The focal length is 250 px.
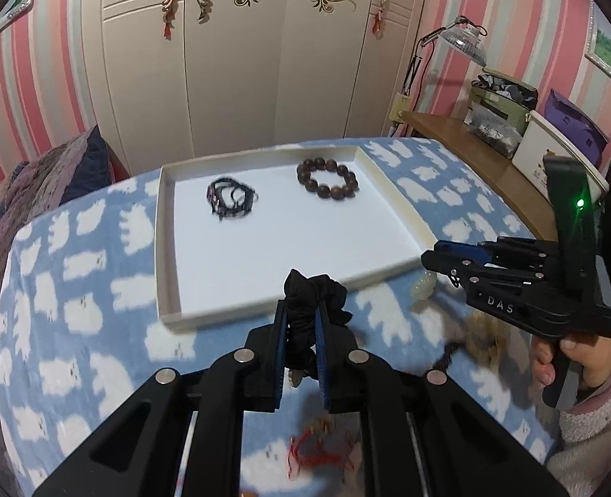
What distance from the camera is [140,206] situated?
30.3 centimetres

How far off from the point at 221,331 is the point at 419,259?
9.13 inches

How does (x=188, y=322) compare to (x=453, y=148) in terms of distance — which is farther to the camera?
(x=453, y=148)

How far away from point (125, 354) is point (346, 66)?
4.285ft

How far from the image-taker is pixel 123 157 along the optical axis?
0.835m

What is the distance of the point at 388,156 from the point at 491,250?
0.346 meters

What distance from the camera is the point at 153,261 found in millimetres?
257

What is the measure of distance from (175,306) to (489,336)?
376mm

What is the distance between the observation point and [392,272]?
0.278m

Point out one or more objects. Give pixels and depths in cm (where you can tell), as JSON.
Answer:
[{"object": "brown bead bracelet", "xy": [327, 183]}, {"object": "red string charm", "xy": [321, 456]}, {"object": "blue blanket", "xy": [74, 312]}, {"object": "white tray", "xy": [169, 246], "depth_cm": 26.8}, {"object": "black braided bracelet", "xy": [247, 204]}]

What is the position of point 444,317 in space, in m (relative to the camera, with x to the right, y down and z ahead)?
(0.170, 0.084, 0.269)

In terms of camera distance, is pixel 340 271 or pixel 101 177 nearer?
pixel 340 271

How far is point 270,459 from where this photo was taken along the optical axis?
6.24 inches

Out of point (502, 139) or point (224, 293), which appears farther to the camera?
point (502, 139)

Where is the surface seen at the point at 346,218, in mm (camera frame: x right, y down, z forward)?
(56, -41, 344)

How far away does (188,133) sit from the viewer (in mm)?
926

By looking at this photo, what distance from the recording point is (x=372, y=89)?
1.128 m

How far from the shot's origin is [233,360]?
0.072m
